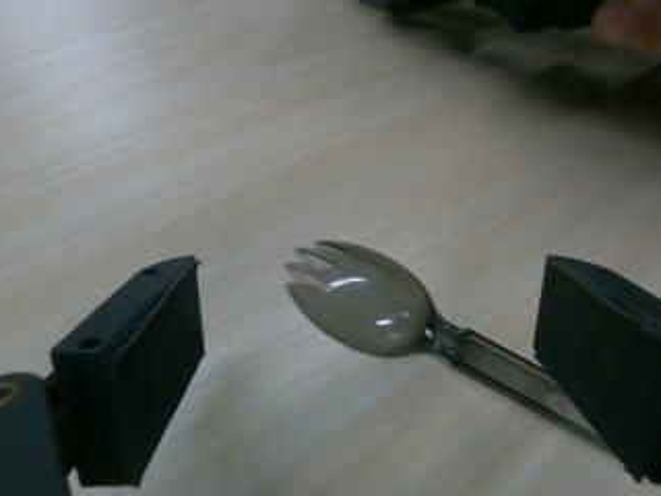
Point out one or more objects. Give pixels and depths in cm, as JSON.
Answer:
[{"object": "grey metal spork", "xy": [362, 304], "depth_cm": 13.5}]

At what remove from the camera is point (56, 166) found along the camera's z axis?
0.500ft

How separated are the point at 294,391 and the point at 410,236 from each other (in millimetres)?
62

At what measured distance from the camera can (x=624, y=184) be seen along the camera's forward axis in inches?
6.57

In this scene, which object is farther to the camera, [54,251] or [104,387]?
[54,251]

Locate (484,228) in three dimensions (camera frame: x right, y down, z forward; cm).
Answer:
(5.3, -0.7, 15.2)

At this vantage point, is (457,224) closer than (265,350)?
No

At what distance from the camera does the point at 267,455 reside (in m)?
0.11

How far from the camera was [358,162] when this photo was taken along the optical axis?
0.16 m

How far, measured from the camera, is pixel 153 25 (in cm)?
19.3

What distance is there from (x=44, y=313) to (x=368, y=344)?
0.303 ft

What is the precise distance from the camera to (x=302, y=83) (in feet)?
0.59

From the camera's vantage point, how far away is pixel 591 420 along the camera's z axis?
0.08 metres

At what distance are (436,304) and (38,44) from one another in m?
0.19

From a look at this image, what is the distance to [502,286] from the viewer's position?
5.57 inches

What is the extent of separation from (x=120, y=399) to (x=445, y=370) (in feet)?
0.29

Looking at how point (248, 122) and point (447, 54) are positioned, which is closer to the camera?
point (248, 122)

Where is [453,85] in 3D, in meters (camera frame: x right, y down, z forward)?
(0.052, -0.068, 0.187)
